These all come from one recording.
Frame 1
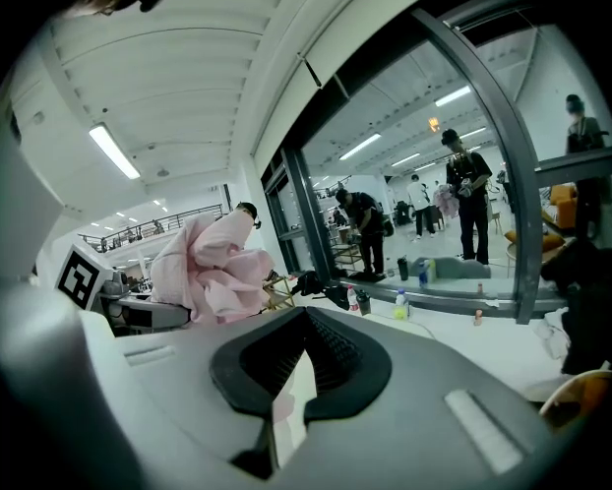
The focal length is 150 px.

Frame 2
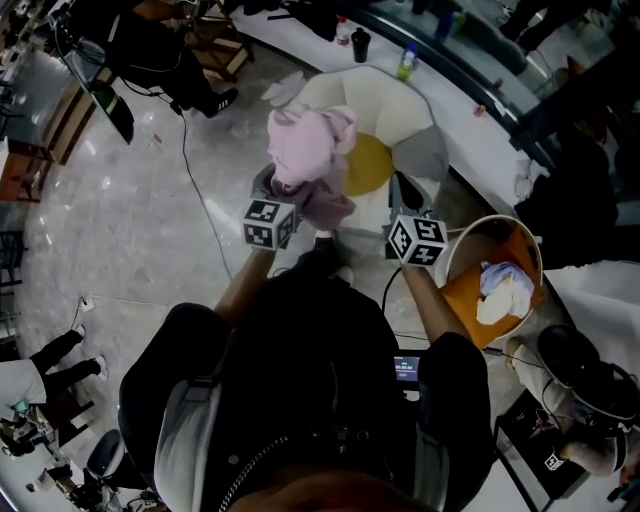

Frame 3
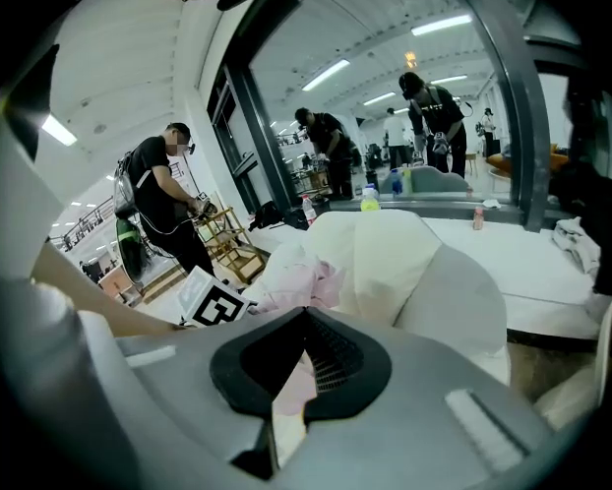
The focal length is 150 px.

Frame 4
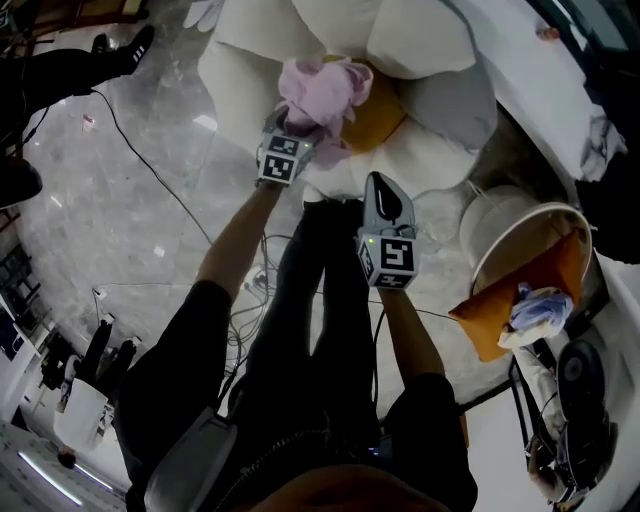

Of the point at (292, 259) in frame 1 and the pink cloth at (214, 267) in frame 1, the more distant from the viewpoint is the point at (292, 259) in frame 1.
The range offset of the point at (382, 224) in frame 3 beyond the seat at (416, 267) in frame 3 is 0.07 metres.
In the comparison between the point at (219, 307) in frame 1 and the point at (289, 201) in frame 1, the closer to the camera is the point at (219, 307) in frame 1.
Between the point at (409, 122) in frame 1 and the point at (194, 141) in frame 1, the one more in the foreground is the point at (194, 141) in frame 1.
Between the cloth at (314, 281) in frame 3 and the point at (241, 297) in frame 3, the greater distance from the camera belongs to the cloth at (314, 281) in frame 3.
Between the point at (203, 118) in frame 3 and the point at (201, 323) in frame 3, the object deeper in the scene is the point at (203, 118) in frame 3.
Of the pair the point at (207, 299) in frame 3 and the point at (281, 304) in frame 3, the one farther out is the point at (281, 304) in frame 3.
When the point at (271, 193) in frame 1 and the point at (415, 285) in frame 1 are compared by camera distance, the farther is the point at (271, 193) in frame 1.
